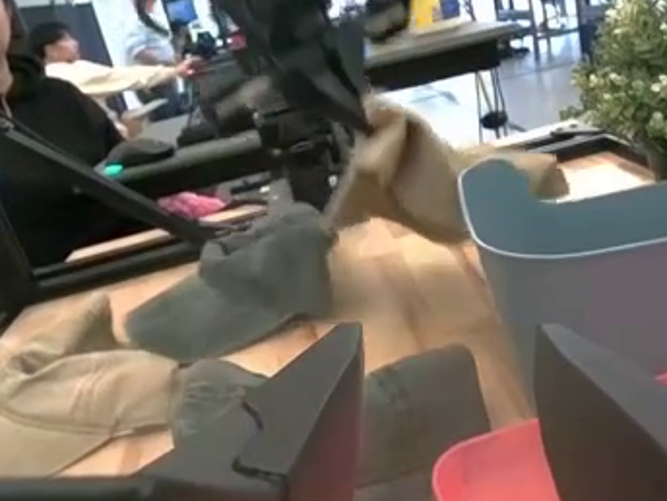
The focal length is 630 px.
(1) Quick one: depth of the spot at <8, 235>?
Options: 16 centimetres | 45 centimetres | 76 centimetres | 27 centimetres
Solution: 76 centimetres
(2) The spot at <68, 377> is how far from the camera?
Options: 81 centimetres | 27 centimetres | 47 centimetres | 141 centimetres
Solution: 47 centimetres
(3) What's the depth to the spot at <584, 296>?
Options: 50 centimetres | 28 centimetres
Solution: 28 centimetres
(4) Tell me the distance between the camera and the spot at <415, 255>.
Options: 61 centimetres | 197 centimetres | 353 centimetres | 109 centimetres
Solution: 61 centimetres
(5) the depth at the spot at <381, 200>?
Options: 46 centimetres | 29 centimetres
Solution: 46 centimetres
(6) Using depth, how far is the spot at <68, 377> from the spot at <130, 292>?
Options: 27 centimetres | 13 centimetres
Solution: 27 centimetres
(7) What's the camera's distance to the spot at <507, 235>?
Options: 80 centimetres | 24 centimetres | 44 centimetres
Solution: 44 centimetres
